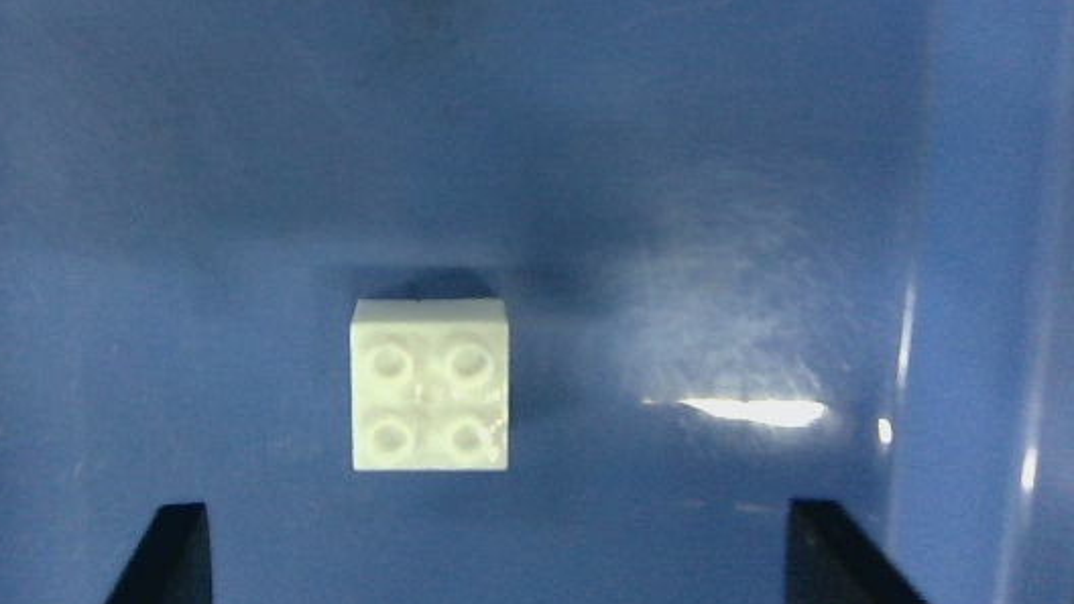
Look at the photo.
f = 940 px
What's the grasp width for the block near (430, 360)?
=> 3.1 cm
At what distance from the camera does the block near (430, 360) appear?
=> 19.1 cm
